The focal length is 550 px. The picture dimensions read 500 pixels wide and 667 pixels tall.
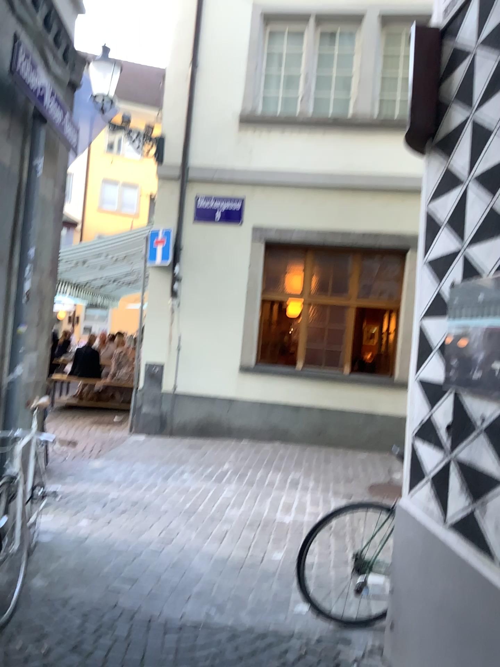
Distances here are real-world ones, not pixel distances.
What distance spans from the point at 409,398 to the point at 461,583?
33.3 inches

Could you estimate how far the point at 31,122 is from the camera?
3295 millimetres

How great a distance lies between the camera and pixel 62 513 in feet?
13.8

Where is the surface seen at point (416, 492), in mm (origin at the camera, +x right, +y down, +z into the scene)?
(721, 714, 2383)

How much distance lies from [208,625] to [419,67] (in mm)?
2870

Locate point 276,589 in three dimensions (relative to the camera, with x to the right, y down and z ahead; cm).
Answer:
(16, 154, 325)

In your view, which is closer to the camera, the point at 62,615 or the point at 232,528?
the point at 62,615

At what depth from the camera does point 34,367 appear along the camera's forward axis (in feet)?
11.4

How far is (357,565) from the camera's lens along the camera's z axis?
127 inches

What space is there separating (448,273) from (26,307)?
7.81 feet

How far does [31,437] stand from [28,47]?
208 centimetres

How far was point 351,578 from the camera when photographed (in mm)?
3357

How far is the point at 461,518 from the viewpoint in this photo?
6.44 ft

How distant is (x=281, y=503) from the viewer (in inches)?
191

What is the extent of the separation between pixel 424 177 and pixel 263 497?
10.9 feet

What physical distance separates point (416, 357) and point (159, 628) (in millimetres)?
1776

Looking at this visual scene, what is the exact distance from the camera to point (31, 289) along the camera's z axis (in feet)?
11.0

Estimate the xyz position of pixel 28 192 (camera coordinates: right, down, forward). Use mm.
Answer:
(-1322, -800, 3324)

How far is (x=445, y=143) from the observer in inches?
92.8

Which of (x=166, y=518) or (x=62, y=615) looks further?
(x=166, y=518)
